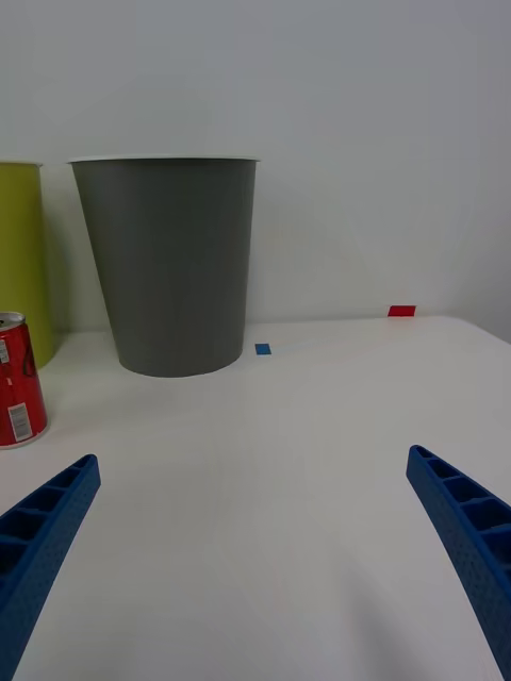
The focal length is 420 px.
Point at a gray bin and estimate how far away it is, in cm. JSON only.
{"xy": [171, 265], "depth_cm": 41.6}
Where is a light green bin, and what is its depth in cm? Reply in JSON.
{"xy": [19, 254], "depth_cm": 44.0}
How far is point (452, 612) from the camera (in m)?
0.21
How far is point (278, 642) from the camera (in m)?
0.20
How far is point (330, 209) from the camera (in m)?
0.59
